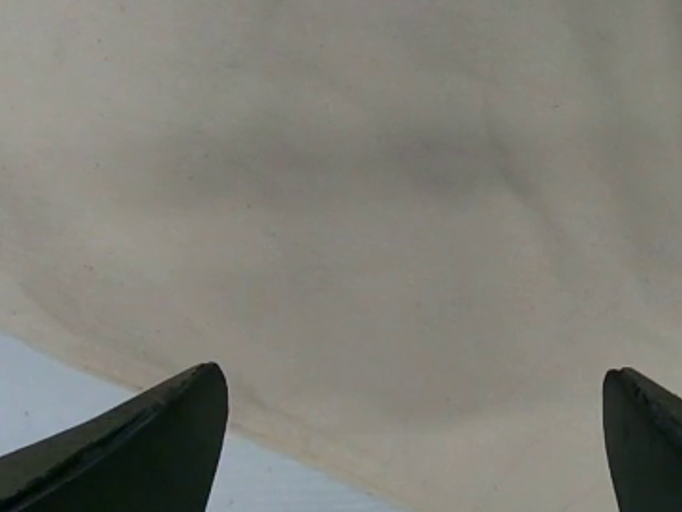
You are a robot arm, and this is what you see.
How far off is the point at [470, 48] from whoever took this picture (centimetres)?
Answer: 21.4 centimetres
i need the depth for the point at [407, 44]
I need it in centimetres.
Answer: 21.5 centimetres
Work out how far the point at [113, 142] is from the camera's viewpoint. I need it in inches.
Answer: 9.0 inches
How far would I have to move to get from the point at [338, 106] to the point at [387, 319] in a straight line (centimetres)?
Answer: 7.0 centimetres
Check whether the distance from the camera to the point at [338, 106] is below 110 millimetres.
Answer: No
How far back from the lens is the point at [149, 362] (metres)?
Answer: 0.254 metres
